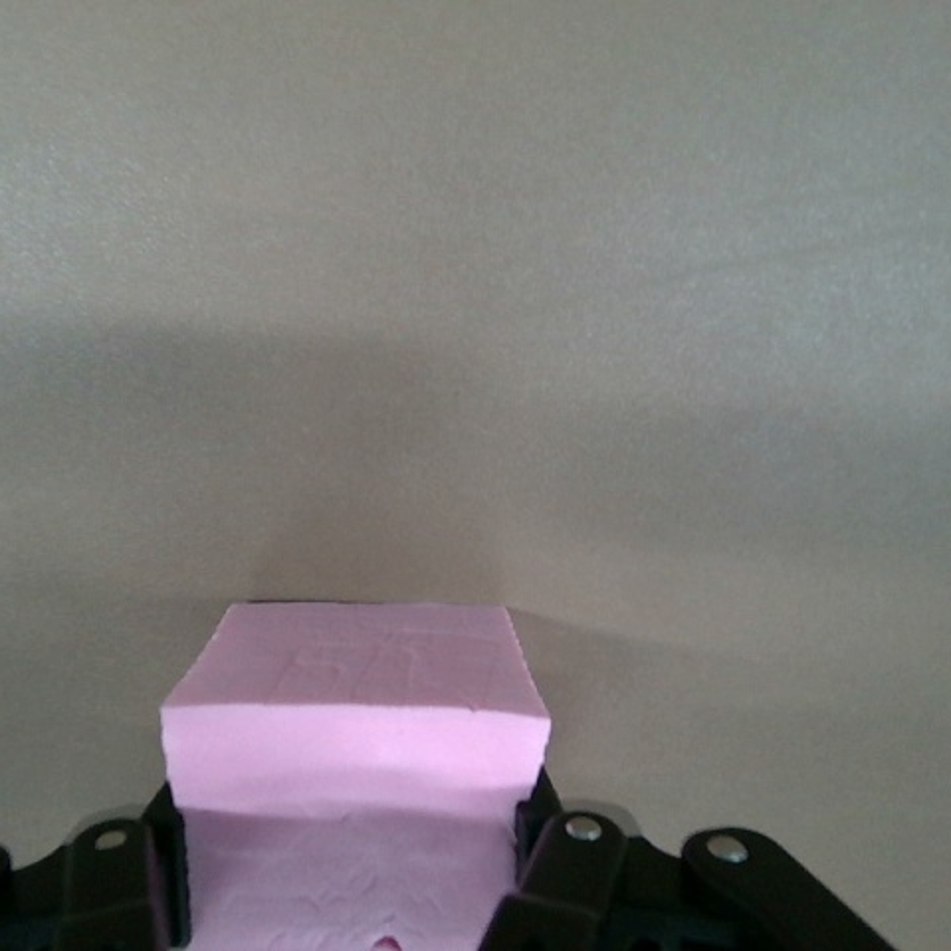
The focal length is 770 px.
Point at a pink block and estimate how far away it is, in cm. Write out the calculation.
Location: (355, 747)
Edges: (169, 777), (535, 777)
Apparent span = 535 - 169 = 366 px
Real span ~ 5.9 cm
Depth = focal length * real span / apparent span = 770 * 5.9 / 366 = 12.4 cm
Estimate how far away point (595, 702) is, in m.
0.180
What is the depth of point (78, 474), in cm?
17.5
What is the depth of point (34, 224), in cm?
16.5
